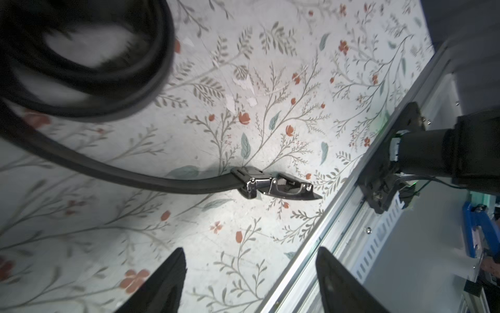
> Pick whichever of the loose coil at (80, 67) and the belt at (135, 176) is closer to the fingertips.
belt
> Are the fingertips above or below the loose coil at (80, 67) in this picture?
below
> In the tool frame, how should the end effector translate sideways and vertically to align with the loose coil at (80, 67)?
11.4 cm left, 8.5 cm up
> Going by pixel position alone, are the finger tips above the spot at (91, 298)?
yes
